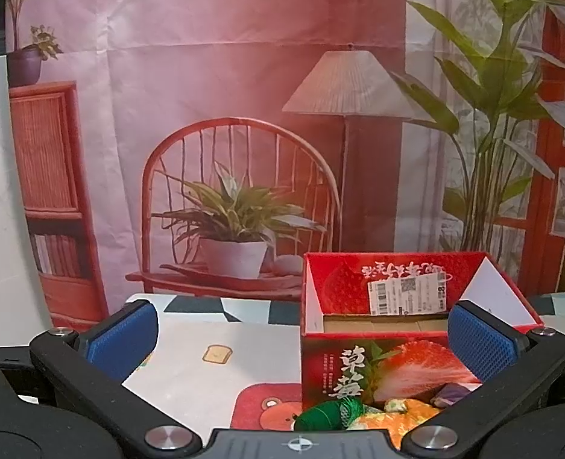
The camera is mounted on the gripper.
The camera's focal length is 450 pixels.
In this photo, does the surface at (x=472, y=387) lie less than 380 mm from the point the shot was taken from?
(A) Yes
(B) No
(B)

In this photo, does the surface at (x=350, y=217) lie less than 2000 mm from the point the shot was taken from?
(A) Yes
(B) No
(A)

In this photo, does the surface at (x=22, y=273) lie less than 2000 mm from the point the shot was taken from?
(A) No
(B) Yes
(B)

